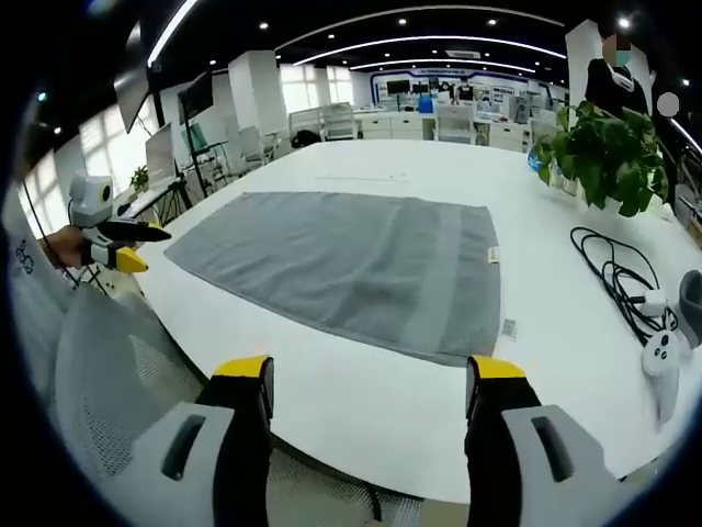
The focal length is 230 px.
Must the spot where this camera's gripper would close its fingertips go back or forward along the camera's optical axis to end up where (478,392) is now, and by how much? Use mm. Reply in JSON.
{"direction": "back", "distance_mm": 58}

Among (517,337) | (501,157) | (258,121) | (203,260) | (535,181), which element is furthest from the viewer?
(258,121)

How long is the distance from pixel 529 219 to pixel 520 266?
167 millimetres

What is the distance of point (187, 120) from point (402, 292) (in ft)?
7.28

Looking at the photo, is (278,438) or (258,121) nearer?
(278,438)

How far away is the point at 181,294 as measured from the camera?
315mm

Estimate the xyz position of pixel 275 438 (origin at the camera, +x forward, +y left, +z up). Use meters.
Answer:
(0.152, 0.080, -0.166)

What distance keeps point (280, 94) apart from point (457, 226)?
197.00 inches

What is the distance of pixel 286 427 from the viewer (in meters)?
0.16

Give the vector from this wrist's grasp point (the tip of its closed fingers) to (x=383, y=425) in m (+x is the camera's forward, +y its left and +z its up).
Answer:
(0.031, -0.006, -0.088)

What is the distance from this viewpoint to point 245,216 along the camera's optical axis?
20.48 inches

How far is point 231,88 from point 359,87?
3.82 m

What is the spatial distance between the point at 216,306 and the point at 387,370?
0.26m

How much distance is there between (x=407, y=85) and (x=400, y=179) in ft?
18.25

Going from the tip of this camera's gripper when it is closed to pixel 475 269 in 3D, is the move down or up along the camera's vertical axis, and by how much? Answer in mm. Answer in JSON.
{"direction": "up", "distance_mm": 37}

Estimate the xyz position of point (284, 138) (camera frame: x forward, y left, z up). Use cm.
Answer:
(301.5, 117.4, 175.3)

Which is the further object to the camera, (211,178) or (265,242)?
(211,178)

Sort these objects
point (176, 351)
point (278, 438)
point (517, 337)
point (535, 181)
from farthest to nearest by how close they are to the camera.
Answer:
point (535, 181), point (176, 351), point (517, 337), point (278, 438)

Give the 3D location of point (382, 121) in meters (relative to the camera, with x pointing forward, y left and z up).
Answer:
(2.556, -0.236, 1.689)

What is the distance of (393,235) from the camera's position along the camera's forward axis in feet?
1.24

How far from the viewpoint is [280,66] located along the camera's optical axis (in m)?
4.00

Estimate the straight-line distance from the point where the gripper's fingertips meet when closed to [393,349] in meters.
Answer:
0.10

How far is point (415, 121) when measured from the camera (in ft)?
7.81

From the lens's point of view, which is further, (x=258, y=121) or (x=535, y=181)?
(x=258, y=121)

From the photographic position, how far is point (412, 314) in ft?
0.82

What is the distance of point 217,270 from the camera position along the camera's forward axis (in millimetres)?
356

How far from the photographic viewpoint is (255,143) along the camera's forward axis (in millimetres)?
3085
